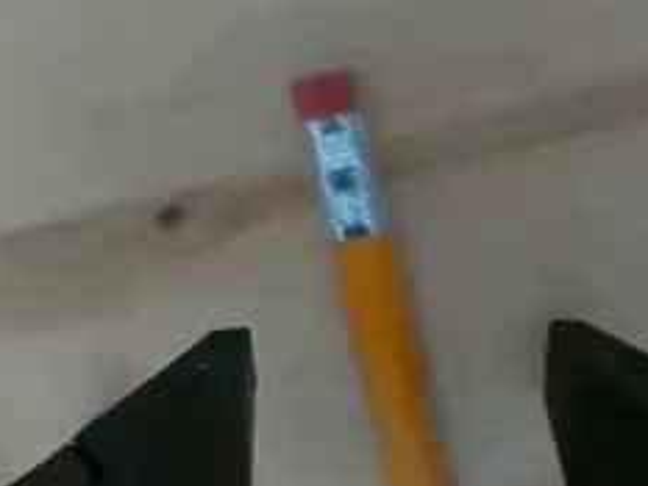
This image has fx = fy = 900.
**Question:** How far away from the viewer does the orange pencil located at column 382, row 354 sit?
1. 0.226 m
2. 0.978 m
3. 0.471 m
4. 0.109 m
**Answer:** 4

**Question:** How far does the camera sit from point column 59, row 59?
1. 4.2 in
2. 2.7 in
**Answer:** 1

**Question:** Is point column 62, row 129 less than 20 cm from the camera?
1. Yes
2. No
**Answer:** 1

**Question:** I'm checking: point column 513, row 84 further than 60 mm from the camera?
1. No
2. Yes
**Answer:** 2

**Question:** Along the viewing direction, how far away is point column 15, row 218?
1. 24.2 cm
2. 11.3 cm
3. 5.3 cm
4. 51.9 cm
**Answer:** 2

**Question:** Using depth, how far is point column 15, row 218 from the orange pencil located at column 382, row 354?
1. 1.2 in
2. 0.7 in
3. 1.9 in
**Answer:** 3

